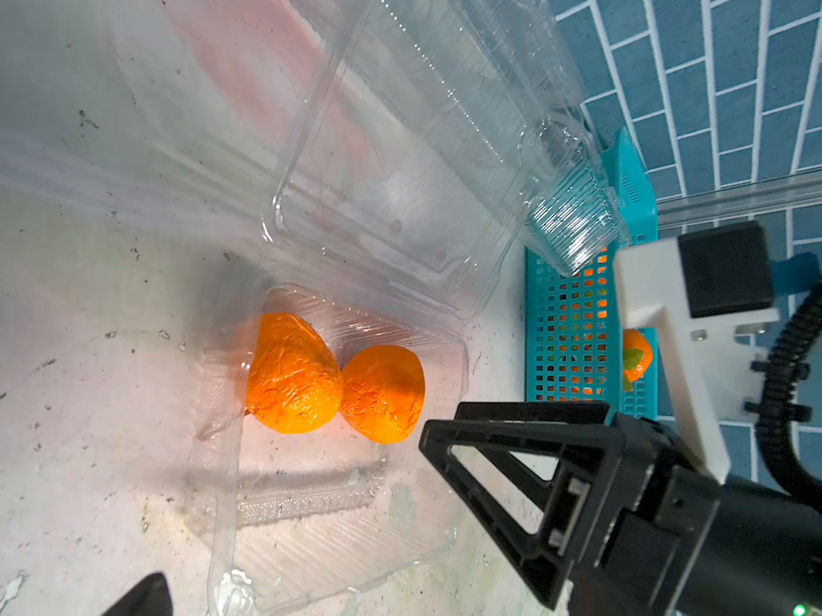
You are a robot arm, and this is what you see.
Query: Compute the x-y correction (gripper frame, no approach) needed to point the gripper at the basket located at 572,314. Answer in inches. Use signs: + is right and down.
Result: +8.6, +3.5
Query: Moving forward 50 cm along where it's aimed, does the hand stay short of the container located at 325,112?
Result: no
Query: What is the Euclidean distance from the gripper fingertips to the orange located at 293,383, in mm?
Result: 98
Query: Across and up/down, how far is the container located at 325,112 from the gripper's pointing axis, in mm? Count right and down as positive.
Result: -29, -92
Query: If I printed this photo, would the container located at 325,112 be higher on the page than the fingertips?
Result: yes
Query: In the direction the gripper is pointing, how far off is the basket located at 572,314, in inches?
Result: 13.6
